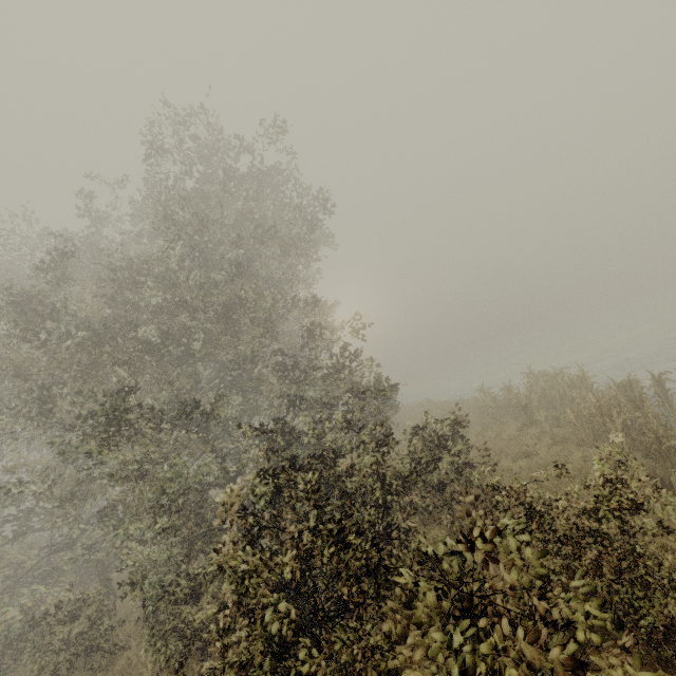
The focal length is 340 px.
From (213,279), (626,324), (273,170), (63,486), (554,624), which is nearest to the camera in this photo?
(554,624)

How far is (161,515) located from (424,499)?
743cm

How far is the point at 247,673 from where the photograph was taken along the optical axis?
3928mm

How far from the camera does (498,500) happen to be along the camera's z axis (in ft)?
17.6

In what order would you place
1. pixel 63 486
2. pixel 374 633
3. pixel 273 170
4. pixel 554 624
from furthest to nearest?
pixel 273 170
pixel 63 486
pixel 374 633
pixel 554 624

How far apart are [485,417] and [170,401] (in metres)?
14.9

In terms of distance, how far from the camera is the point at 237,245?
408 inches

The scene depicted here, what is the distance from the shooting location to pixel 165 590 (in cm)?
835

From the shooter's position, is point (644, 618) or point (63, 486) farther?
point (63, 486)

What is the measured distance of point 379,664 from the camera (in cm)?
397

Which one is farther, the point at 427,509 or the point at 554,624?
the point at 427,509

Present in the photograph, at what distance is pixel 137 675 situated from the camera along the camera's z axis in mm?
8859

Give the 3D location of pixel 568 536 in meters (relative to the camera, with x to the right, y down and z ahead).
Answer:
(3.52, 3.02, 5.15)

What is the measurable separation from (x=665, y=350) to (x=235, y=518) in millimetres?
25048

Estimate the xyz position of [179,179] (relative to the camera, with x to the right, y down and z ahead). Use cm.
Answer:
(-539, -539, 1147)

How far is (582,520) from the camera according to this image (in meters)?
4.99

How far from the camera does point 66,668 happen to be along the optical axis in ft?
35.1

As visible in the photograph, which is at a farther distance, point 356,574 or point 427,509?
point 427,509

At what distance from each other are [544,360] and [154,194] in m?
31.7
